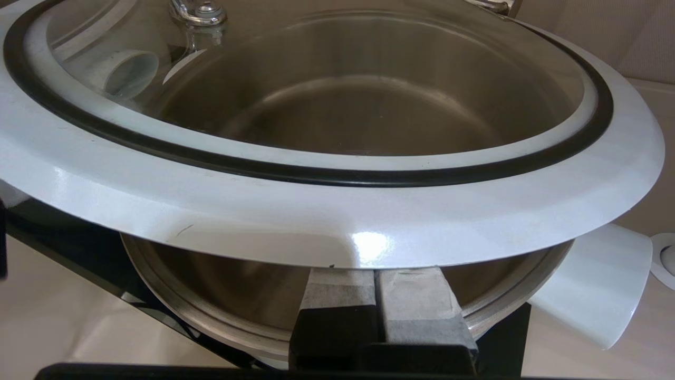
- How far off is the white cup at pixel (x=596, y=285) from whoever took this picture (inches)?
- ~7.2 in
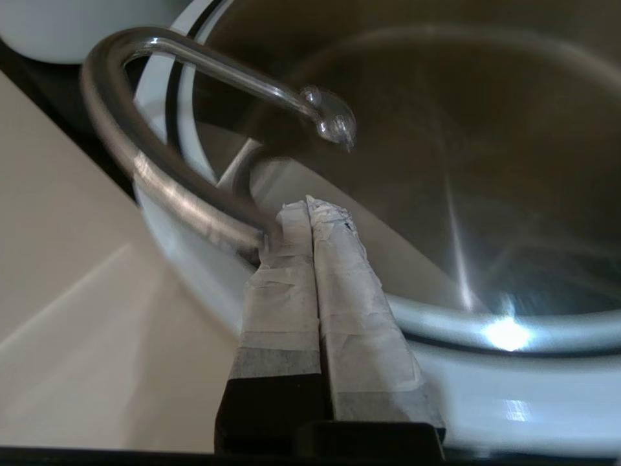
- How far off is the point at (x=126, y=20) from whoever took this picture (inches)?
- ~15.6 in
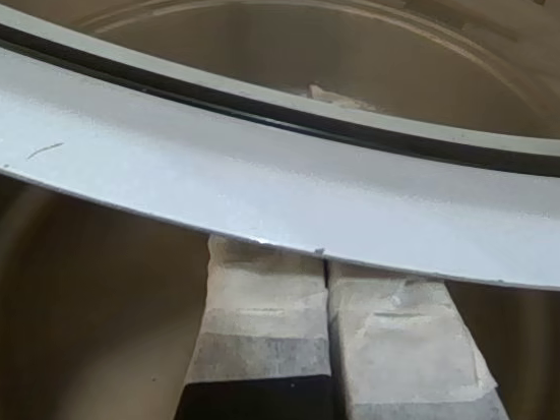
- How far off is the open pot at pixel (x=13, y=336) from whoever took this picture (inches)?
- ~13.4 in
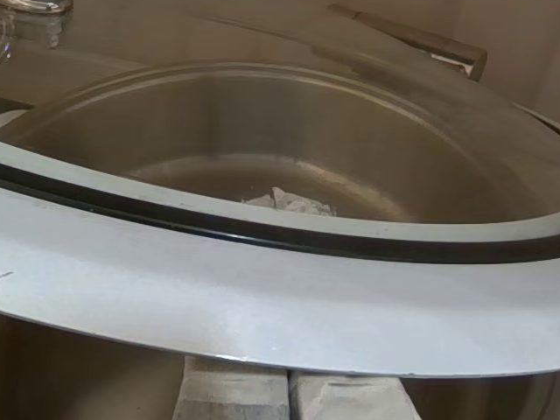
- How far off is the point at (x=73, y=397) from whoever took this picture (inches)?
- ~12.1 in
